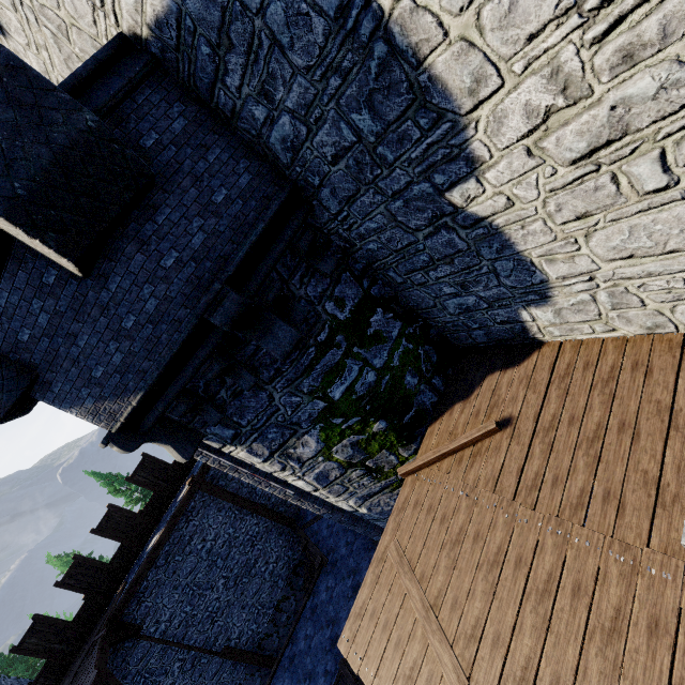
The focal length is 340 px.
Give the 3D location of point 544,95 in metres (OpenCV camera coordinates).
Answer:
(1.60, -1.95, 2.71)

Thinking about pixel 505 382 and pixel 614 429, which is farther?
pixel 505 382

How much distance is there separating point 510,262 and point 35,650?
1881 centimetres

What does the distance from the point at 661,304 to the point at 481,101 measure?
308 centimetres

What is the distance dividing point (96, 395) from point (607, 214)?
685 cm

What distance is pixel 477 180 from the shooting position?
3.62 metres

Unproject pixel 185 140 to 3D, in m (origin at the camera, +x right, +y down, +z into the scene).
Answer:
(-1.99, -2.57, 4.36)

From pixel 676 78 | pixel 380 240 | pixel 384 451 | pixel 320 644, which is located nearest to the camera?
pixel 676 78

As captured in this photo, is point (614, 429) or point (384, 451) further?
point (384, 451)

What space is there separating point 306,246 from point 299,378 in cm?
212

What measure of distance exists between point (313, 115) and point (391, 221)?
5.30 ft

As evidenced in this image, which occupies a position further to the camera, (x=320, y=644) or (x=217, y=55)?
(x=320, y=644)

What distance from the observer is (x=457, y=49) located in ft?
8.90

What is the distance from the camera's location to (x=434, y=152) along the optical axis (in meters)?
3.57

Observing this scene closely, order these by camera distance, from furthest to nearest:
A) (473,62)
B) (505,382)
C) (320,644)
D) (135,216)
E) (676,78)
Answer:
(320,644) > (505,382) > (135,216) > (473,62) > (676,78)

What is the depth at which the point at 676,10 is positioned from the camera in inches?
81.1

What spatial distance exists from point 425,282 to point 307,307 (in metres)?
1.99

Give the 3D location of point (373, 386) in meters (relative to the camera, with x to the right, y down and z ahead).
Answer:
(0.54, 0.79, 6.09)

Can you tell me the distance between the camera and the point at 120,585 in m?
13.1

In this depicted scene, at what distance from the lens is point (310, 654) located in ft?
35.1

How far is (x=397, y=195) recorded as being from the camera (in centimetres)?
431

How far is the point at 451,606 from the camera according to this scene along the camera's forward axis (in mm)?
4391

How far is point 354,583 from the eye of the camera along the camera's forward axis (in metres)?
10.9
